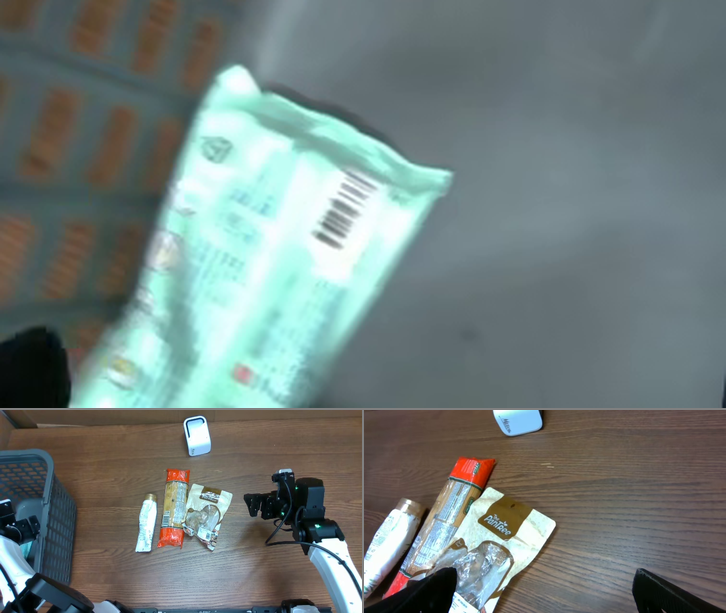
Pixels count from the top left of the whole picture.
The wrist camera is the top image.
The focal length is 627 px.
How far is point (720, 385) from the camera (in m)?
0.089
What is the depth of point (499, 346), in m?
0.204
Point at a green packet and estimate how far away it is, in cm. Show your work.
Position in the image: (271, 274)
Edge pixels: (145, 252), (342, 351)
Size in pixels = √((342 - 145)² + (351 - 252)²) = 220 px
True size ≈ 7.3 cm
Distance from the camera = focal length · true size / size in pixels = 627 · 7.3 / 220 = 20.8 cm
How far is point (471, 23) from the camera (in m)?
0.218
